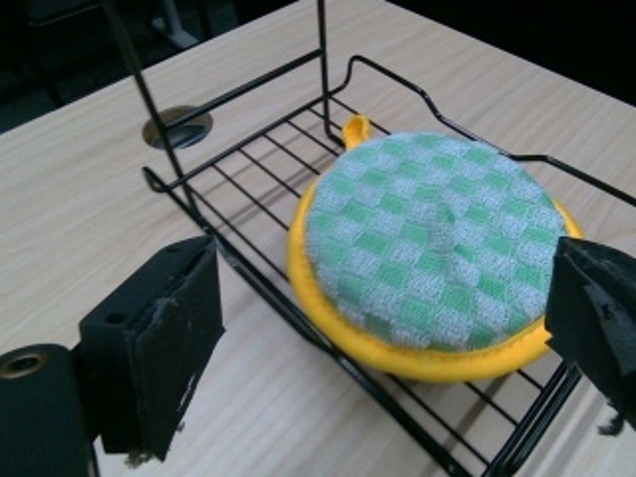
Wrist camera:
(1) Camera distance of point (x=366, y=54)? Round it. Reply in plain English.
Solution: Roughly 14 inches from the viewpoint.
(2) Camera distance of point (x=466, y=338)? Round it. Reply in plain English.
Solution: Roughly 6 inches from the viewpoint.
(3) Camera distance of point (x=481, y=293)? Round it. Reply in plain English.
Solution: Roughly 6 inches from the viewpoint.
(4) Camera distance of point (x=501, y=378)? Round it. Reply in plain English.
Solution: Roughly 8 inches from the viewpoint.
(5) Camera distance of point (x=263, y=199)? Round it. Reply in plain English.
Solution: Roughly 10 inches from the viewpoint.
(6) Camera distance of point (x=70, y=279)? Round it. Reply in plain English.
Solution: Roughly 9 inches from the viewpoint.
